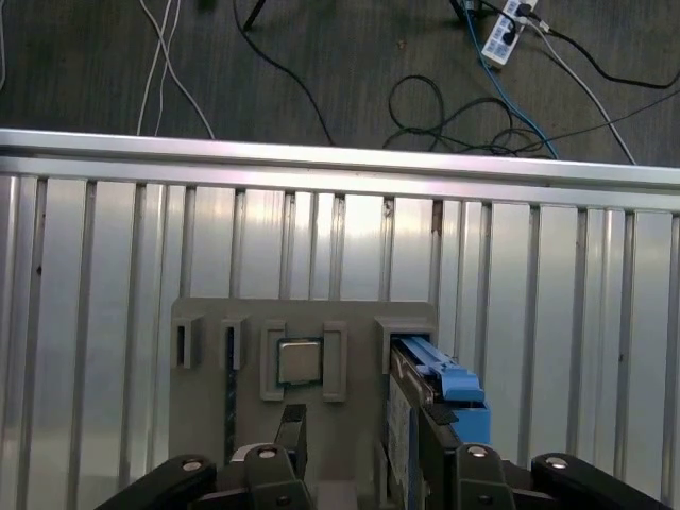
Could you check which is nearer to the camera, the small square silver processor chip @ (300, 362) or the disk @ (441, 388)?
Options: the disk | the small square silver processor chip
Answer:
the disk
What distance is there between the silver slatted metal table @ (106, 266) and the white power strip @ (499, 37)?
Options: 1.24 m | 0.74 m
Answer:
1.24 m
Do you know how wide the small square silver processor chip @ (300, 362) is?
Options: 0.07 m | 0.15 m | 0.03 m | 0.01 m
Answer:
0.03 m
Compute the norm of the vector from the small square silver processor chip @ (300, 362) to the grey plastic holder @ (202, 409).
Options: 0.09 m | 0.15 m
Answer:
0.09 m
